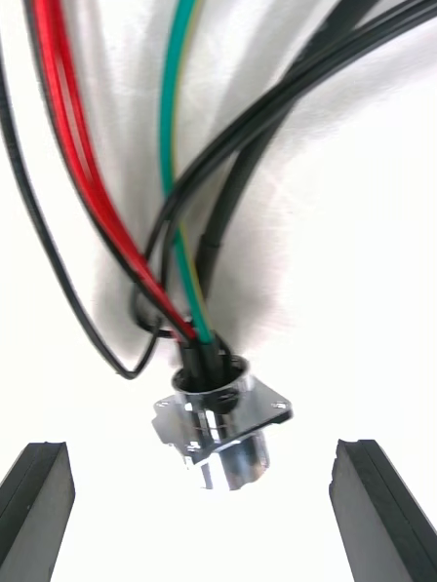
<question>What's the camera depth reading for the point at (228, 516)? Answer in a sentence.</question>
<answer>Its depth is about 192 mm.</answer>
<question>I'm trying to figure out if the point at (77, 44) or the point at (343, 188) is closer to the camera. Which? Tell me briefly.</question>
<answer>The point at (77, 44), by the look of it.</answer>
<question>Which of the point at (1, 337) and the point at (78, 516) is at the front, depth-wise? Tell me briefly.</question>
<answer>The point at (1, 337), by the look of it.</answer>
